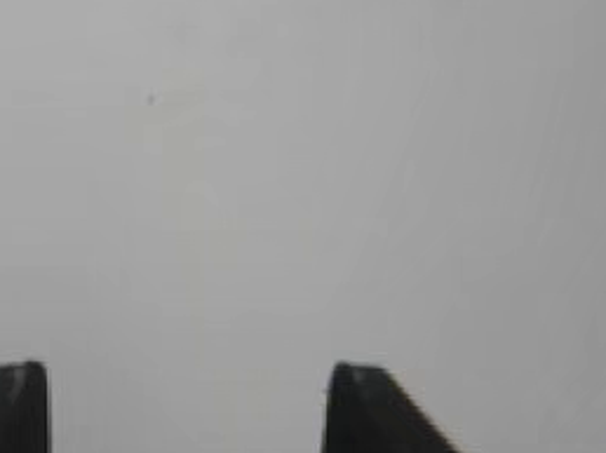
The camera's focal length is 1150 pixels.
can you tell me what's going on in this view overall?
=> the camera is looking at a plain, light grey surface that's nearly empty, with just a small mark on it. two dark gripper fingers poke in from the bottom edge, one at the left corner and one right of centre. there's nothing between them.
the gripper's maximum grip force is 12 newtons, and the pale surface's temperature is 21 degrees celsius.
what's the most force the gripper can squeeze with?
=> the gripper can squeeze with up to 12 newtons.
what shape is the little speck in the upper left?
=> it's a tiny, roughly oval dot.
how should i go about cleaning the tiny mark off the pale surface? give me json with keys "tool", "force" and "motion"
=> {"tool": "soft damp cloth", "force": "light", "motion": "small gentle wipes over the mark"}
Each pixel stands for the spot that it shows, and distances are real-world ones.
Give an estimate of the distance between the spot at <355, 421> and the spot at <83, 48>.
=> 35.3 cm.
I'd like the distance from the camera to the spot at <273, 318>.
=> 37.1 cm.
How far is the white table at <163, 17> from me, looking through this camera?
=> 45.4 cm.
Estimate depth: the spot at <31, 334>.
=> 35.3 cm.
